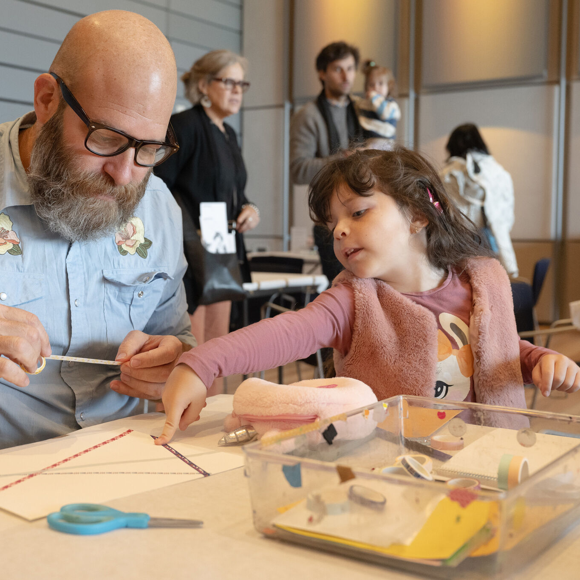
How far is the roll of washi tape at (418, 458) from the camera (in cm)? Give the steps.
Endpoints: (394, 458), (433, 467)
True span ≈ 4.5 cm
Span in pixels = sqrt((433 - 394)^2 + (467 - 458)^2) = 40 px
Focal length ≈ 710 px
Distance = focal length * true span / span in pixels = 710 * 4.5 / 40 = 79.9 cm
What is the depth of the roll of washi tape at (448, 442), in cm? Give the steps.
Endpoints: (430, 443), (463, 442)
True span ≈ 4.0 cm
Span in pixels = sqrt((463 - 430)^2 + (443 - 442)^2) = 33 px
Distance = focal length * true span / span in pixels = 710 * 4.0 / 33 = 86.1 cm
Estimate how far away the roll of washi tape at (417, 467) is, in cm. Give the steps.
Endpoints: (403, 455), (431, 480)
True span ≈ 4.2 cm
Span in pixels = sqrt((431 - 403)^2 + (480 - 455)^2) = 38 px
Distance = focal length * true span / span in pixels = 710 * 4.2 / 38 = 78.5 cm
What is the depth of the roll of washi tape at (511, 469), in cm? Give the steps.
Endpoints: (507, 454), (507, 489)
True span ≈ 3.8 cm
Span in pixels = 489 - 454 = 35 px
Distance = focal length * true span / span in pixels = 710 * 3.8 / 35 = 77.1 cm
